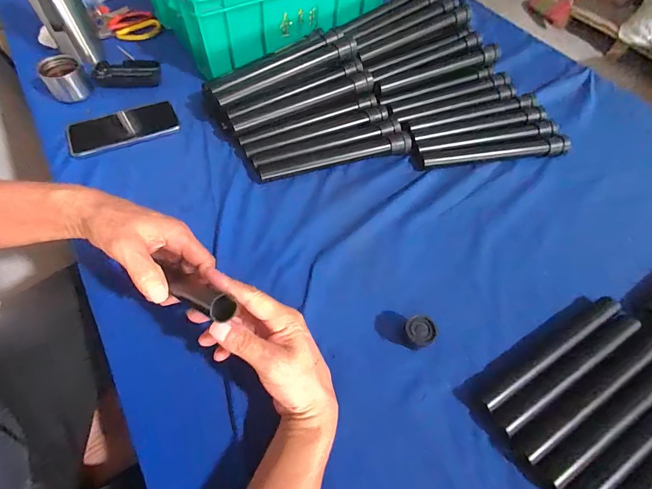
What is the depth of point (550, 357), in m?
0.373
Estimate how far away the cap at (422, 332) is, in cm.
38.2
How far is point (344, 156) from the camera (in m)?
0.512
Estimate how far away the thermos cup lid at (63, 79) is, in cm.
56.7
